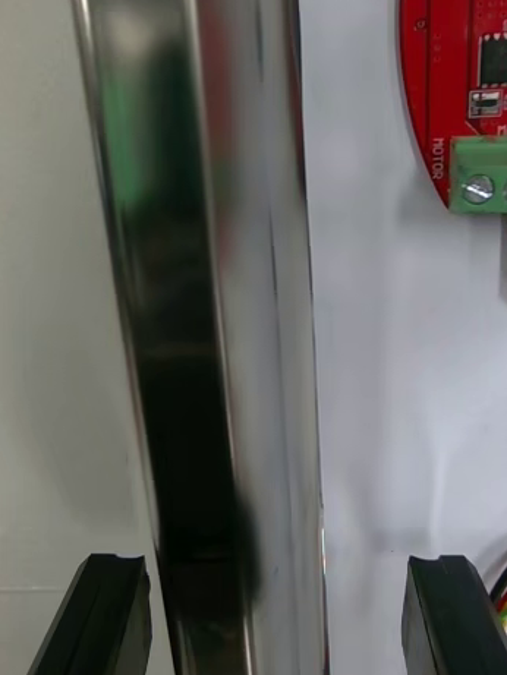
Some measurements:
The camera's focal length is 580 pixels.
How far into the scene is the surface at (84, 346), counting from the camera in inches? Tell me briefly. 4.0 inches from the camera.
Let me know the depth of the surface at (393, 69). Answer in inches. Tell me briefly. Depth: 3.1 inches.
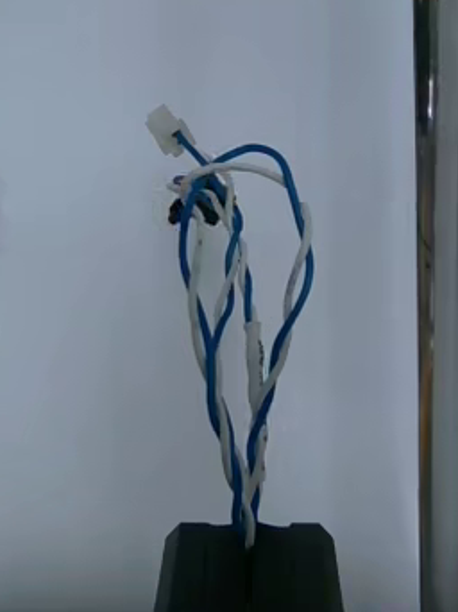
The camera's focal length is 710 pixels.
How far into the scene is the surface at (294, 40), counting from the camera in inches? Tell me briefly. 6.6 inches from the camera.
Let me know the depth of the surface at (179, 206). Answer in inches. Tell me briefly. Depth: 7.1 inches.
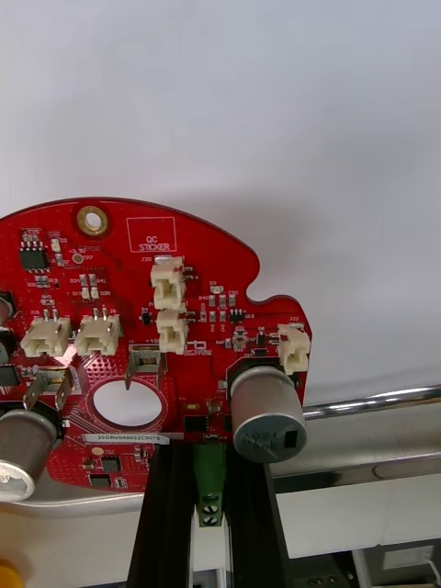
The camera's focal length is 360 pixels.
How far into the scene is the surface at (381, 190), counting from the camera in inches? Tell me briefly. 4.8 inches from the camera.
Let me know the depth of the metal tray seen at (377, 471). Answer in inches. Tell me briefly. Depth: 5.6 inches.
